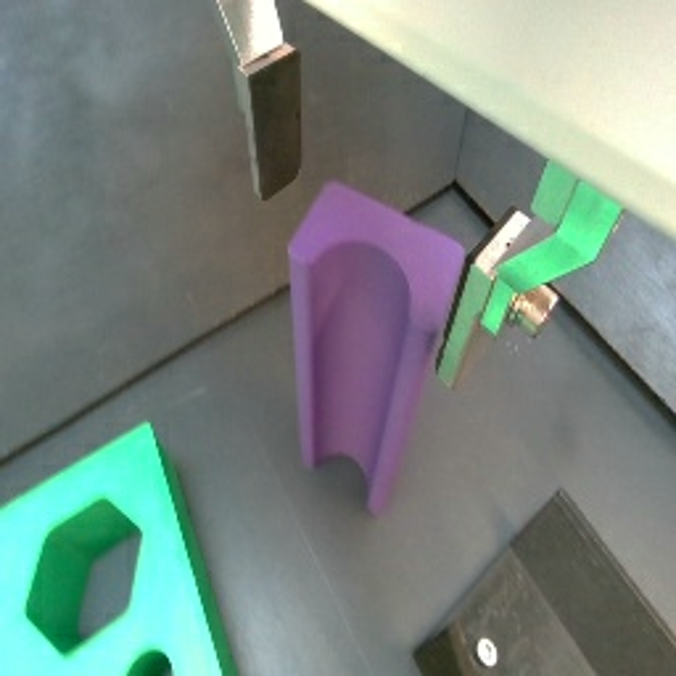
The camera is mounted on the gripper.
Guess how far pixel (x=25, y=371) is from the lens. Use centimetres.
26.1
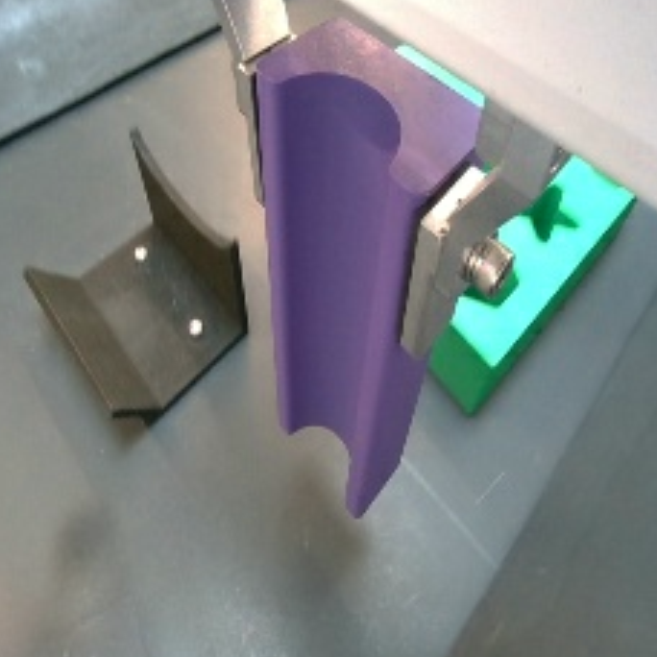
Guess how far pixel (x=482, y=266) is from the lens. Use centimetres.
10.8
